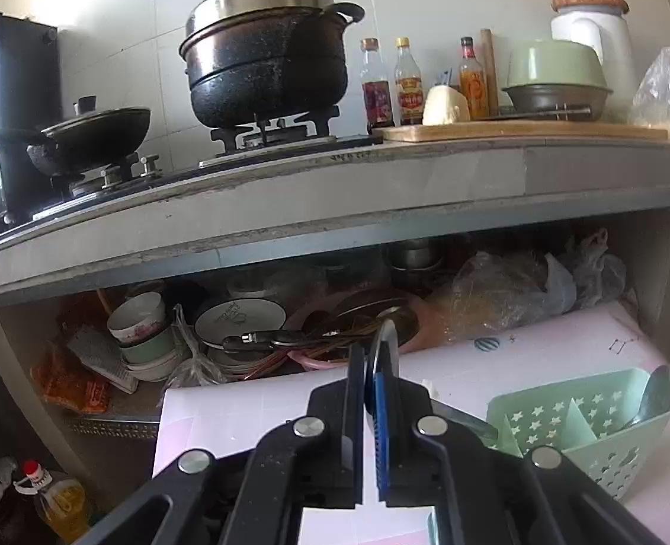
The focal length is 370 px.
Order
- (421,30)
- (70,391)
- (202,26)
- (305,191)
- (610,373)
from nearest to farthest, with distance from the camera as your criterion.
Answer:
(610,373) → (305,191) → (202,26) → (70,391) → (421,30)

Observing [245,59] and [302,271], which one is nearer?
[245,59]

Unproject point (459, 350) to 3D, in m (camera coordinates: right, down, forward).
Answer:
(0.179, 0.114, 0.497)

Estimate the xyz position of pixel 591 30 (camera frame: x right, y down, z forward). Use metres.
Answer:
(0.555, -0.539, 0.519)

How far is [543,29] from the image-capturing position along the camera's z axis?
73.9 centimetres

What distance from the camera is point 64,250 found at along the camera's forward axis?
1.299 ft

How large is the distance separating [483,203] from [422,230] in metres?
0.086

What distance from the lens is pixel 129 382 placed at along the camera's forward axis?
71.5 cm

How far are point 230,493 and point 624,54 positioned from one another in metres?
0.995

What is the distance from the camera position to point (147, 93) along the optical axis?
839mm

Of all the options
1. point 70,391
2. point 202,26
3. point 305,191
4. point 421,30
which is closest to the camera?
point 305,191

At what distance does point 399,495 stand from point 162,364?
30.01 inches

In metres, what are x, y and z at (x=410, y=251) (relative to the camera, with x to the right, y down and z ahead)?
(0.186, -0.052, 0.882)

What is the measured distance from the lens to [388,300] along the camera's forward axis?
0.748m

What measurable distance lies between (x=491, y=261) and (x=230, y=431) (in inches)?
19.12

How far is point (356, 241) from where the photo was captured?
17.47 inches

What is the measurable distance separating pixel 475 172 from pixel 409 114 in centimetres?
52.0

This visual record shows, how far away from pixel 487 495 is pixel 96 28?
129.9cm

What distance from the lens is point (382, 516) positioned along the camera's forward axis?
288 mm

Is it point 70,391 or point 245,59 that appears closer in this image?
point 245,59

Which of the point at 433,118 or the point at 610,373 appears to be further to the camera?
the point at 433,118

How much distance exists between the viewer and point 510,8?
72.6 centimetres

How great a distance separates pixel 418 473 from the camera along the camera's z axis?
68 mm
